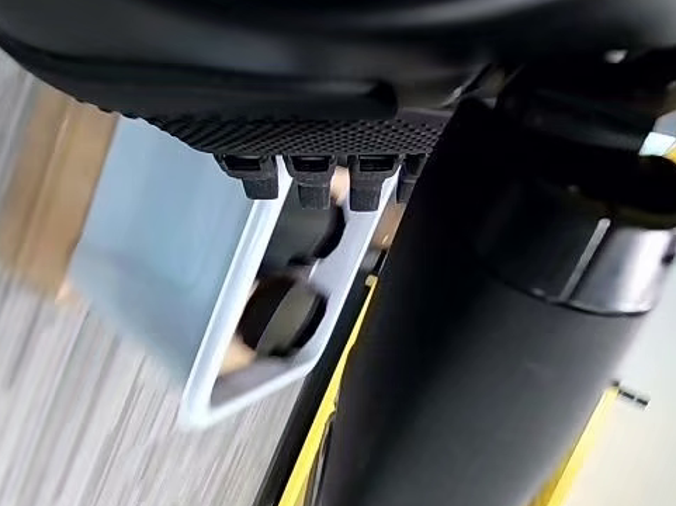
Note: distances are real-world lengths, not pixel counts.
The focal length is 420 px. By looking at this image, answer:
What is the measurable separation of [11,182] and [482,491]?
32.32 inches

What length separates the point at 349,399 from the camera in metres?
0.07

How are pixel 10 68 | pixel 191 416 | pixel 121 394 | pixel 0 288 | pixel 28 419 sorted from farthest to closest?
pixel 121 394 → pixel 28 419 → pixel 0 288 → pixel 10 68 → pixel 191 416

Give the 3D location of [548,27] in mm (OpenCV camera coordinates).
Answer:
(24, -25, 46)

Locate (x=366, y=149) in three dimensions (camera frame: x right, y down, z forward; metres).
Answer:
(0.007, -0.026, 0.108)

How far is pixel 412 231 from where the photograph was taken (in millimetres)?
62

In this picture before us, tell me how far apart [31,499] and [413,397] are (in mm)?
1246

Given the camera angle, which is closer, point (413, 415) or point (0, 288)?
point (413, 415)

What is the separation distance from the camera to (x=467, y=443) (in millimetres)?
64

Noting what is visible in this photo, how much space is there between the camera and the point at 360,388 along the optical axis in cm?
7.2

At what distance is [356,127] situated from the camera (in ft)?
0.28

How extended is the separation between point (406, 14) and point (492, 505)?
2.86 inches

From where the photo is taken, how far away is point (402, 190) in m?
0.16

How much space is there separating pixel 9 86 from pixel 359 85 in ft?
2.52

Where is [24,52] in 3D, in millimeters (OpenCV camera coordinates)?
(-43, -28, 59)

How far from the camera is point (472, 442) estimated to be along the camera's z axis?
6.3 cm

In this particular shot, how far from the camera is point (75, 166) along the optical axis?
63.9cm

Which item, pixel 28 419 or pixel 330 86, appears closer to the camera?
pixel 330 86

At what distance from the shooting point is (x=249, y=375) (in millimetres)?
667

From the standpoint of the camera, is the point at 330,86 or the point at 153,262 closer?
the point at 330,86

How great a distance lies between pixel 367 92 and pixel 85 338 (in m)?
1.03

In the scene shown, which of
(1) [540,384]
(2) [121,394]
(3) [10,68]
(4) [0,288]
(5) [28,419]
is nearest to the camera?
(1) [540,384]

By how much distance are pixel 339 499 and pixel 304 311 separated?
676mm
